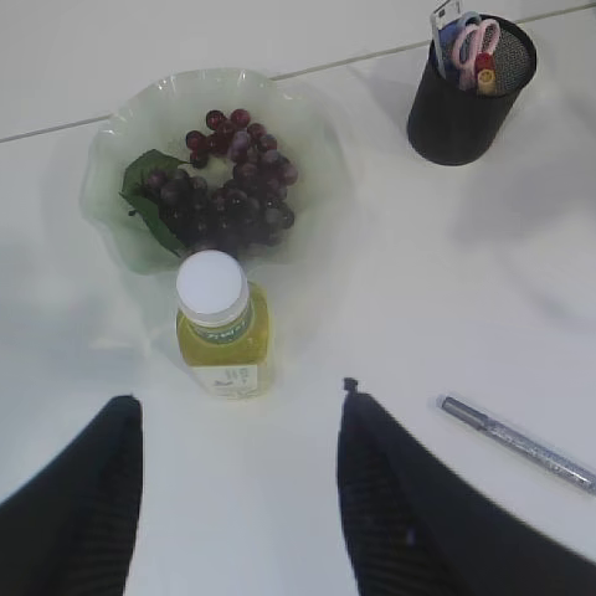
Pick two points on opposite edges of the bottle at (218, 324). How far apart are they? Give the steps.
Real size ≈ 5.9 cm
Edge pixels: (176, 324), (268, 324)
Size in pixels = 268 − 176 = 92 px
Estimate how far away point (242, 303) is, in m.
0.339
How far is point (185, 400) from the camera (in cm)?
51.6
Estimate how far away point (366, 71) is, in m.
0.625
